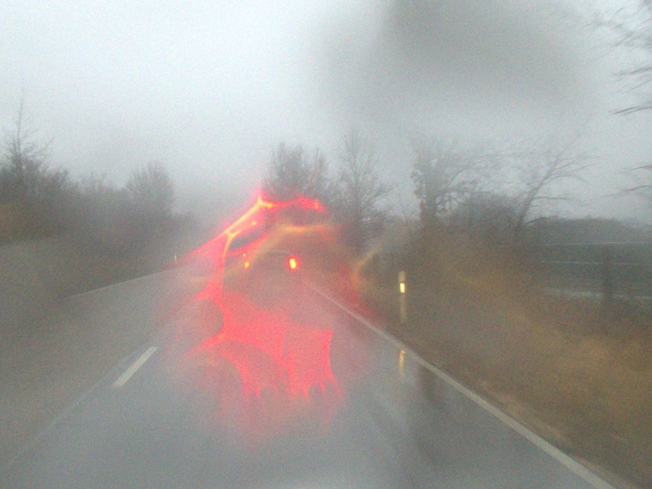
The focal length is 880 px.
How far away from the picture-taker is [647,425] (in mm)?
7752

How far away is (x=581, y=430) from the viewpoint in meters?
7.95

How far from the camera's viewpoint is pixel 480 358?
41.1ft

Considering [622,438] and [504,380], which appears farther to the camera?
[504,380]

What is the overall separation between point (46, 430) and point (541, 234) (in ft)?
57.3

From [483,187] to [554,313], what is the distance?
861 cm

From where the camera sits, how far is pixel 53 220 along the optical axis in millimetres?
43453

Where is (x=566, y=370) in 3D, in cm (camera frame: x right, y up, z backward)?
(297, -148, -1113)

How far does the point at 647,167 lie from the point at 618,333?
9.31 ft

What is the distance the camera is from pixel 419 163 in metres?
28.7

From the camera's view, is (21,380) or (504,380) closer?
(21,380)

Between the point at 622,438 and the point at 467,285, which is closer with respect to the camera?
the point at 622,438

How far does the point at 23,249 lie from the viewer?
37.6 meters

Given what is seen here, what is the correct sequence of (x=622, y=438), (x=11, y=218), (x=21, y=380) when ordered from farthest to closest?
(x=11, y=218), (x=21, y=380), (x=622, y=438)

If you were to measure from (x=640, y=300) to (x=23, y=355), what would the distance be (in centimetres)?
1037

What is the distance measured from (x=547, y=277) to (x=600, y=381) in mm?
14407

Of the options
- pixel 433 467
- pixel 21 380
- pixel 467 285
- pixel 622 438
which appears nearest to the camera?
pixel 433 467

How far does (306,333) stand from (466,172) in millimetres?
9532

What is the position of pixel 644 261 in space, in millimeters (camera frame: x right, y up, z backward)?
(5750, -285, -16384)

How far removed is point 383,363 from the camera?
60.9ft

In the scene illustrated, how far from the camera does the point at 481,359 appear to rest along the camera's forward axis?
40.4ft

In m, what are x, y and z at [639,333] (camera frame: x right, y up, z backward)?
(5.46, -1.49, -15.79)

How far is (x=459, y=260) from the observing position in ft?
90.6
